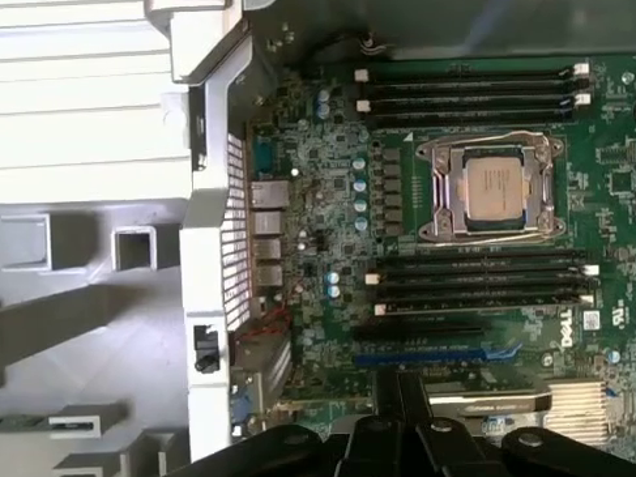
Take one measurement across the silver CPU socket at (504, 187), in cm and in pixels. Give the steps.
Physical size ~ 8.2 cm
Endpoints: (432, 190), (552, 186)
Size in pixels = sqrt((552 - 432)**2 + (190 - 186)**2) = 120 px
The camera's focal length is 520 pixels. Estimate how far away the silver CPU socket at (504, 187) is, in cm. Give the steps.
Depth = focal length * physical size / size in pixels = 520 * 8.2 / 120 = 35.5 cm
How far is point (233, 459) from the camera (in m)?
0.09
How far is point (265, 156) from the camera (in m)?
0.35
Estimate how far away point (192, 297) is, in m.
0.21
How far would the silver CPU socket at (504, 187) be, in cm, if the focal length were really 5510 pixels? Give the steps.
Depth = focal length * physical size / size in pixels = 5510 * 8.2 / 120 = 376.5 cm
